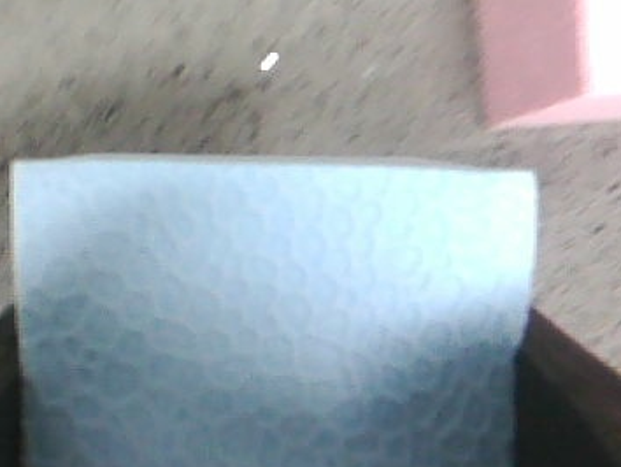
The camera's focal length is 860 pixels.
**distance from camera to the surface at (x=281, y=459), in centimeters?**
9.7 centimeters

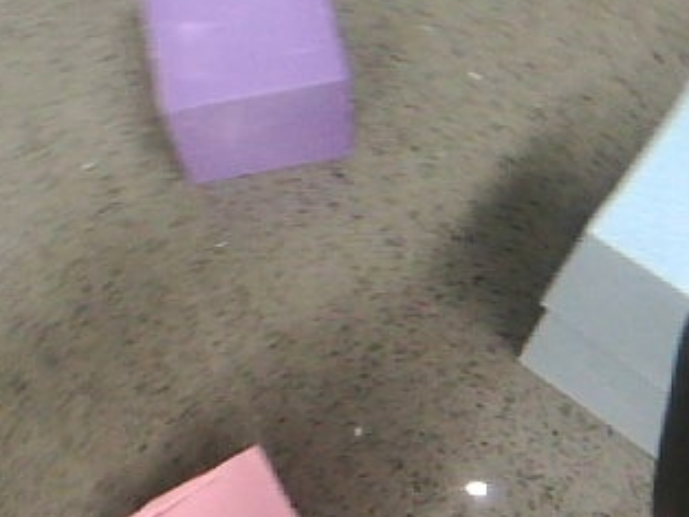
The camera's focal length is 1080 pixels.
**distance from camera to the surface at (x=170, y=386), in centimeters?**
36.1 centimeters

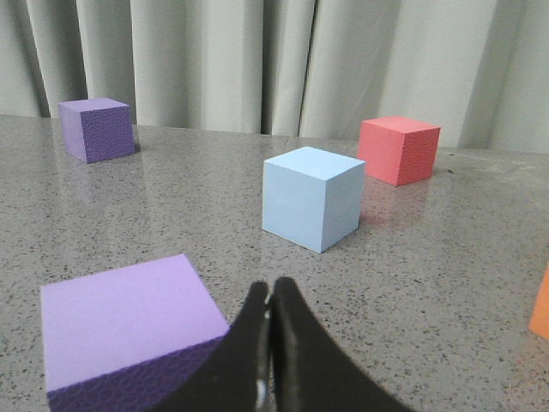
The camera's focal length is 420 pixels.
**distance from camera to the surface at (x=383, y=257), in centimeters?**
32.3 centimeters

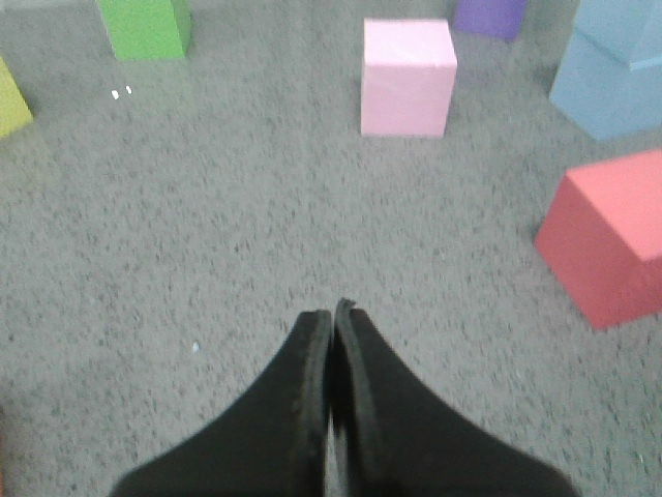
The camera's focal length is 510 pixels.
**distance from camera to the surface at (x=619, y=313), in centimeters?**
26.6 centimeters

